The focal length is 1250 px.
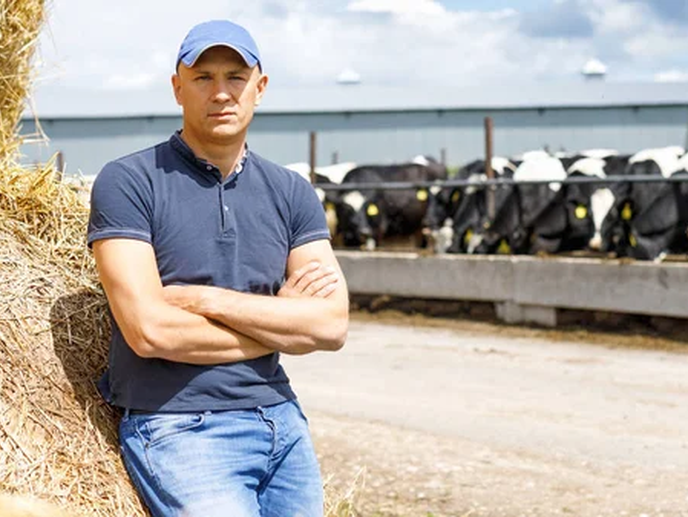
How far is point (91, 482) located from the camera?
3.60 metres

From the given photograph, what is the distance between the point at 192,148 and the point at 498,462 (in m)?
3.76

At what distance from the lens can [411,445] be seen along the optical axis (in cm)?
732

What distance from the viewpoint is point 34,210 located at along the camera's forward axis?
431 cm

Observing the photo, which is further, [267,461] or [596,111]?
[596,111]

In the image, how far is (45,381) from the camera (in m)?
3.77

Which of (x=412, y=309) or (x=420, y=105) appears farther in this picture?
(x=420, y=105)

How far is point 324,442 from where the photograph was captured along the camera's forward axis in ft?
24.3

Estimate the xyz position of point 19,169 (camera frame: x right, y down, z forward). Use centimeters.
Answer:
(-117, -32, 456)

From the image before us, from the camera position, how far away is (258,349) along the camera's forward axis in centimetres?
353

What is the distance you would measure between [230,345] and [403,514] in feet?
8.51

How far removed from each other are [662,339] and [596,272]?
1076 millimetres

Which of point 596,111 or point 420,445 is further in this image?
point 596,111

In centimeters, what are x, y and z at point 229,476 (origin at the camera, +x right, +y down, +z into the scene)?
(-31, 59, 343)

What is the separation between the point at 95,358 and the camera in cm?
398

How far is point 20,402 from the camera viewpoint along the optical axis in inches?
144

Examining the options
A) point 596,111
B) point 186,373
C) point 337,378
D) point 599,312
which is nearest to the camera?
point 186,373

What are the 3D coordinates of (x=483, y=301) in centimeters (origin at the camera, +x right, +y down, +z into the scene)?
(156, 48, 1398)

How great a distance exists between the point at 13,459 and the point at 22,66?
2.00 metres

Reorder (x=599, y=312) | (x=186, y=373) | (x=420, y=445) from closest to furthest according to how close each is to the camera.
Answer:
1. (x=186, y=373)
2. (x=420, y=445)
3. (x=599, y=312)

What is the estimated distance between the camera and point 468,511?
5881mm

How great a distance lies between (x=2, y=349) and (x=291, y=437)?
35.8 inches

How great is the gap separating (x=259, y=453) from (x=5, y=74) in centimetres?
219
